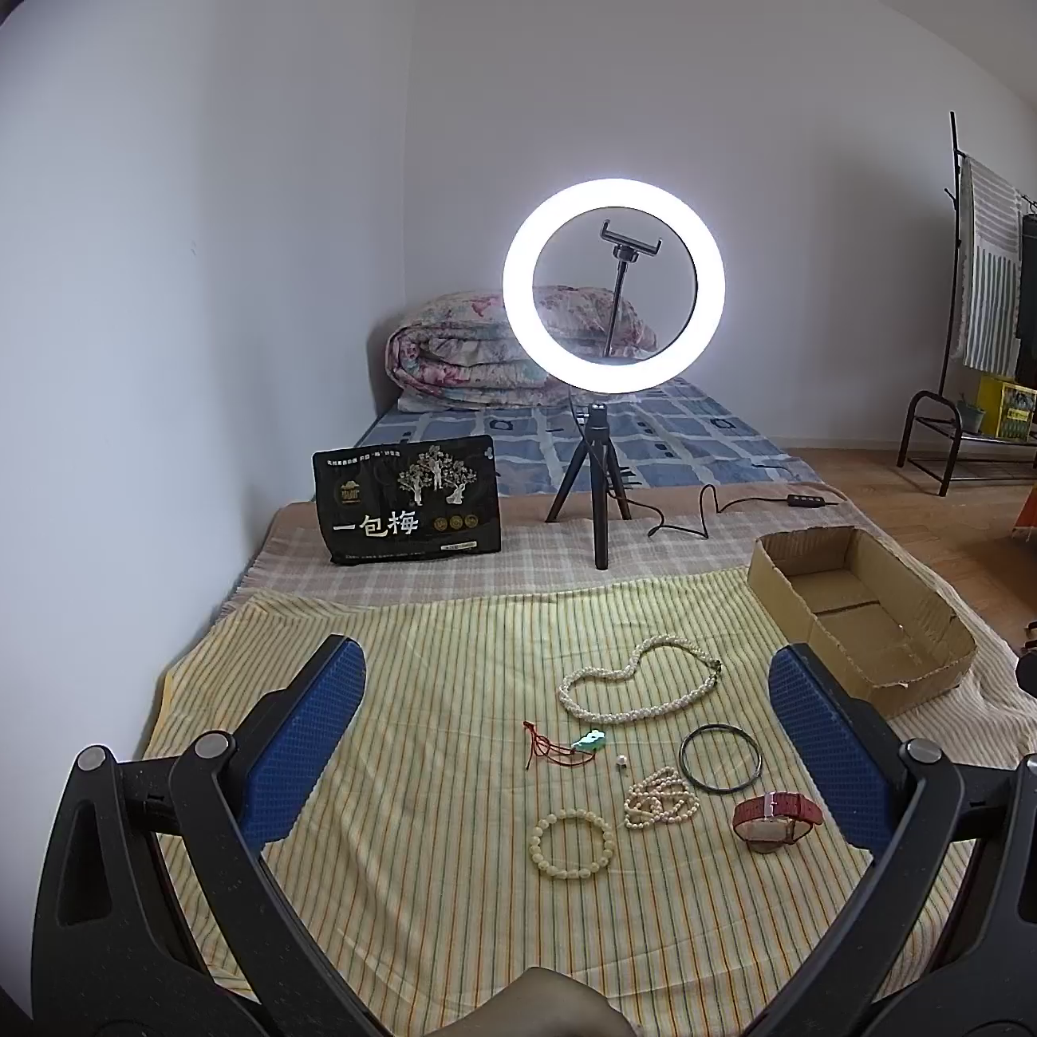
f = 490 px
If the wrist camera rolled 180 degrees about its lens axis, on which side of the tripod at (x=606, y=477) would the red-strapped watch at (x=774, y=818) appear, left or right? left
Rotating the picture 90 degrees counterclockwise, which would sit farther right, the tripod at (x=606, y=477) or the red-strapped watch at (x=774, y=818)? the red-strapped watch
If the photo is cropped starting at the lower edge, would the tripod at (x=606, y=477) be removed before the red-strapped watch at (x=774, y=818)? no
